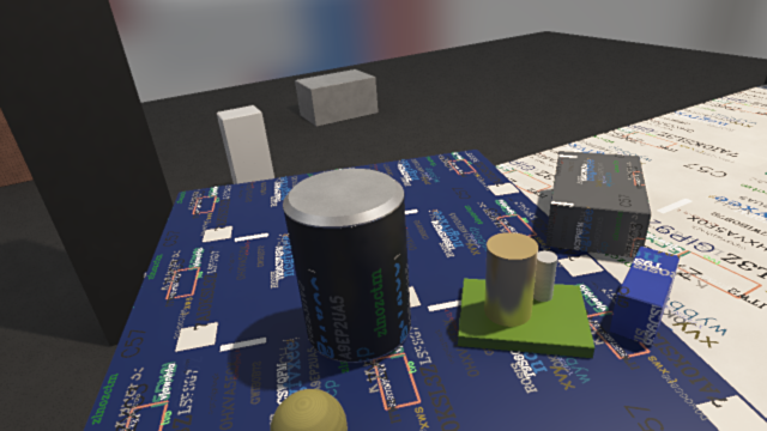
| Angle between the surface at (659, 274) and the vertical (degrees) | 90 |
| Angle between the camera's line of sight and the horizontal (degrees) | 29 |
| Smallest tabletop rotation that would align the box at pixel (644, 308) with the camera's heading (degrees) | 39 |
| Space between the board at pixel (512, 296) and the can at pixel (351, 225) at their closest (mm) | 33 |
